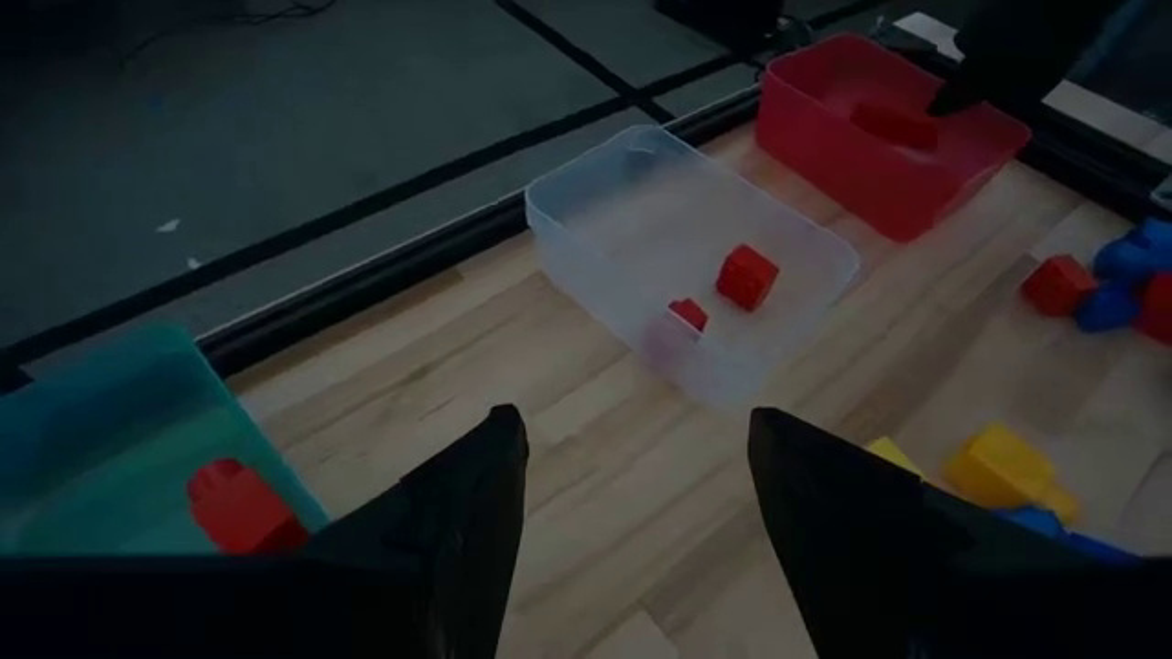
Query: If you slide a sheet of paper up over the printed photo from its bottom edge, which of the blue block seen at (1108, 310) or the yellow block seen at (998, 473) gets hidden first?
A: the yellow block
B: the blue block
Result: A
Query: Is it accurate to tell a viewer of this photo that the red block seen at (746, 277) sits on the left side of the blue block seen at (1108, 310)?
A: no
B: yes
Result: B
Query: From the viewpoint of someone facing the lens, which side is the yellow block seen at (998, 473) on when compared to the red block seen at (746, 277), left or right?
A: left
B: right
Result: A
